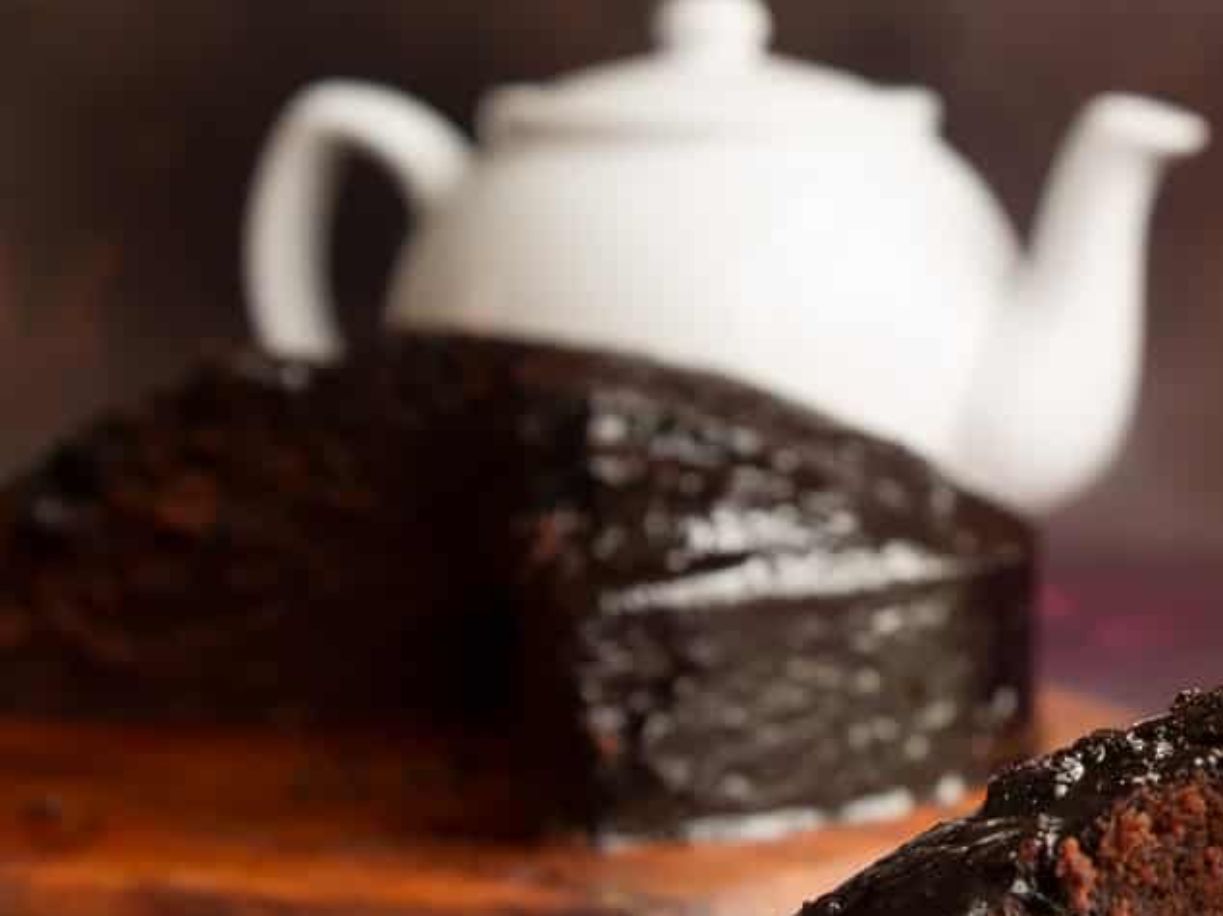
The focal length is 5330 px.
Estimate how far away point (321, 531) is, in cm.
88.3
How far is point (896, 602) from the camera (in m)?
0.823
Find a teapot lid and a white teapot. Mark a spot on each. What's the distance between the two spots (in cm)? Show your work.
Teapot lid: pixel (699, 83), depth ≈ 98.3 cm
White teapot: pixel (751, 240), depth ≈ 96.7 cm
Difference across the image ≈ 3.2 cm
Depth difference = 98.3 − 96.7 = 1.6 cm
Distance = √(difference across the image² + depth difference²) = √(3.2² + 1.6²) = 3.6 cm
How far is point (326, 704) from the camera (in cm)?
89.1
